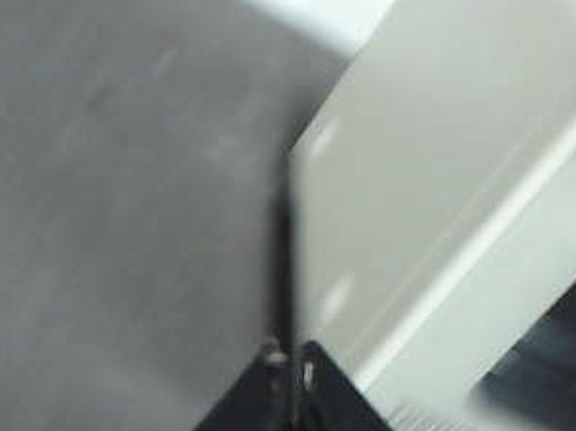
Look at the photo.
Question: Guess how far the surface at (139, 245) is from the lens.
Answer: That's 15.9 in.

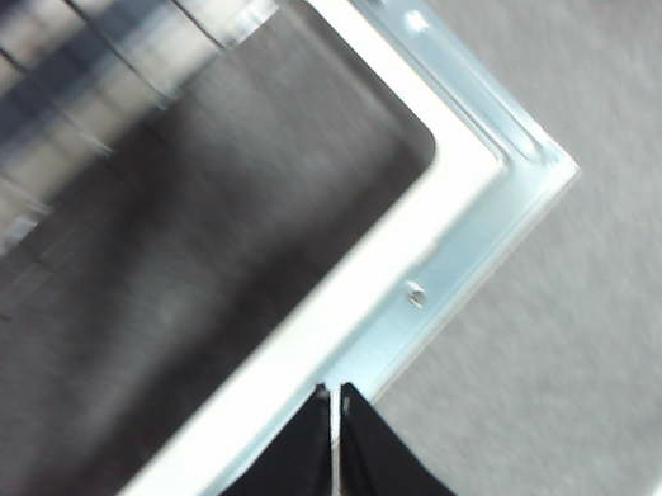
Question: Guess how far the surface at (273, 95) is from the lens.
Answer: That's 10.2 in.

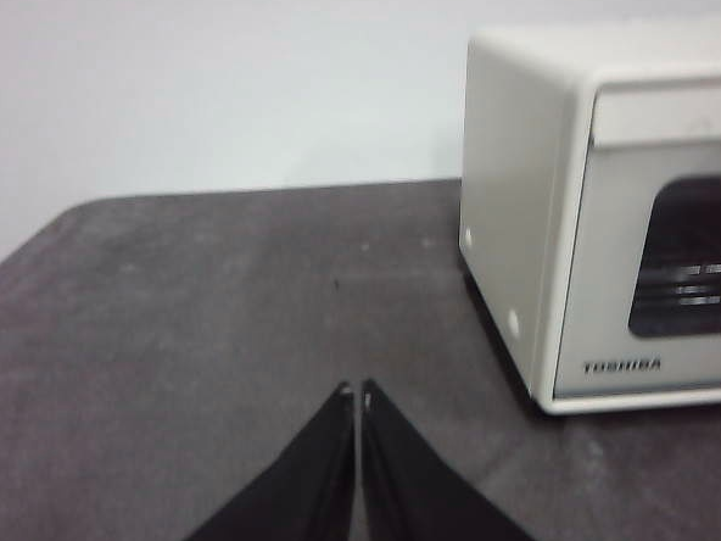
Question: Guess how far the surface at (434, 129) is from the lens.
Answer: That's 28.1 in.

